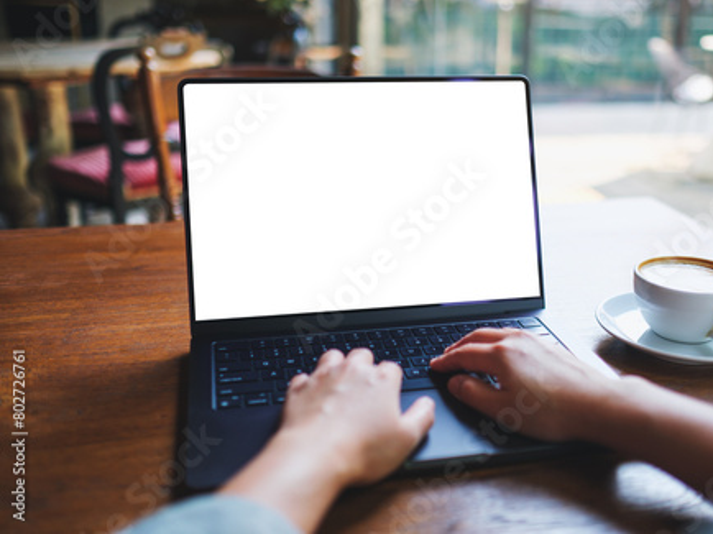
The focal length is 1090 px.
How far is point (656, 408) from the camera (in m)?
0.75
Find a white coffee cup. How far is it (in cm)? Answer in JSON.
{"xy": [690, 298], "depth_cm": 86.6}
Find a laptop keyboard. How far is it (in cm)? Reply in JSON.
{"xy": [303, 354], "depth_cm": 85.2}
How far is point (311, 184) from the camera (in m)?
0.92
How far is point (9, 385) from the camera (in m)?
0.83
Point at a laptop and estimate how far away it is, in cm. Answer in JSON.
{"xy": [354, 247], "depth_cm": 92.7}
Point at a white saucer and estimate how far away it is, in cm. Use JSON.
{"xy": [677, 352], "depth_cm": 87.7}
